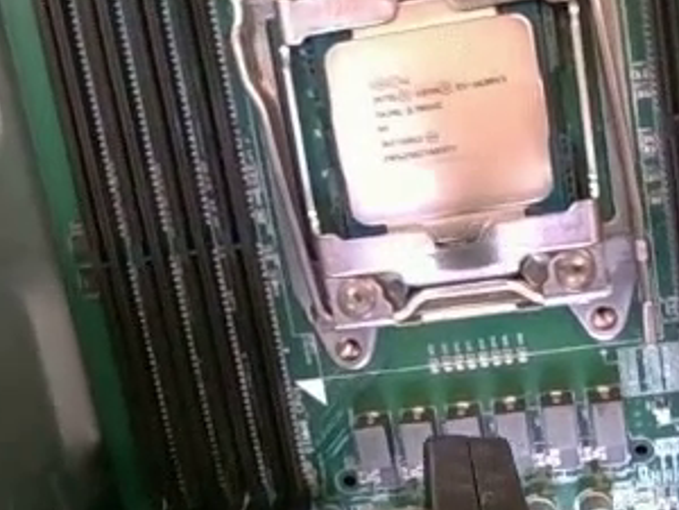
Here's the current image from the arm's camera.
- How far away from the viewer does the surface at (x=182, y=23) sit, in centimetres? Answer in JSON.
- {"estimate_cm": 19}
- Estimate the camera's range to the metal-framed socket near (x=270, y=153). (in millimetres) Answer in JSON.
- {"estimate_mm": 188}
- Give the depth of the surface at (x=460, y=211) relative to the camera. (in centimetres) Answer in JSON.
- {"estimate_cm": 18}
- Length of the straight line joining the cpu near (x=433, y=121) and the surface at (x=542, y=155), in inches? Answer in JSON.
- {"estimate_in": 1}
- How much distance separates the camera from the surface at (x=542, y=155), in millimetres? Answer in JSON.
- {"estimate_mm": 176}
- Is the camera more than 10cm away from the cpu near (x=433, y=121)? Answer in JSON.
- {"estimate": true}
